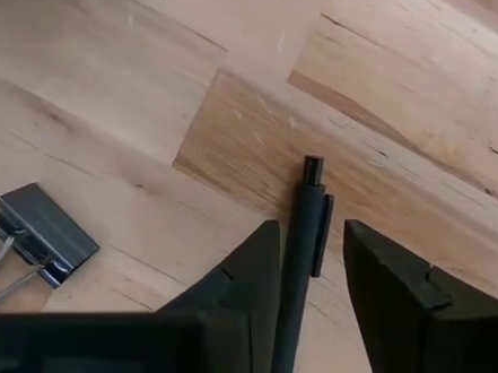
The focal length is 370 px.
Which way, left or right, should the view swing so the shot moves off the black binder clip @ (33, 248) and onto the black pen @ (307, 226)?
Right.
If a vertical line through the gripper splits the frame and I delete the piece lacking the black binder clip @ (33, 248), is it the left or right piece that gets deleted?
Right.
